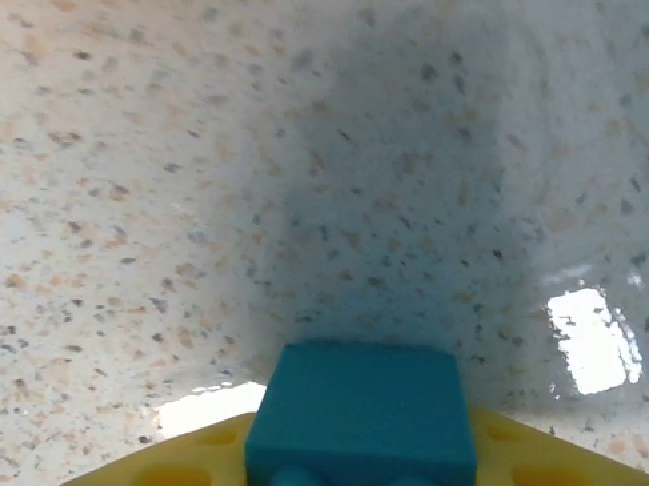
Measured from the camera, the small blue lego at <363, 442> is 0.069 meters away.
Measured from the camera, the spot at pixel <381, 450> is 0.067 meters away.
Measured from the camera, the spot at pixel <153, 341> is 0.106 meters away.
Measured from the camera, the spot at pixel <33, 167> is 0.100 meters away.
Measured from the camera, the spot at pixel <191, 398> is 0.108 meters away.
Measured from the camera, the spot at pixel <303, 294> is 0.098 meters away.
